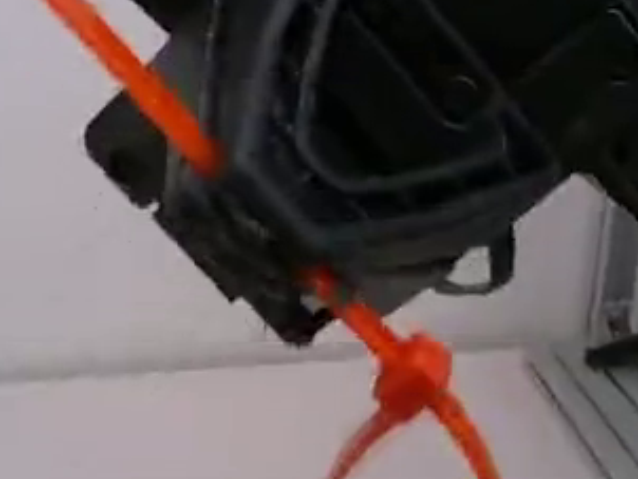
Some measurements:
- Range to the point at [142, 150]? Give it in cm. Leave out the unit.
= 16.5
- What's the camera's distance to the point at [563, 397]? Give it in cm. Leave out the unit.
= 81.1
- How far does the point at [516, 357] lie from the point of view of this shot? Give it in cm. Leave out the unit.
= 93.3
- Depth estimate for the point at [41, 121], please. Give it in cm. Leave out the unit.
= 81.0
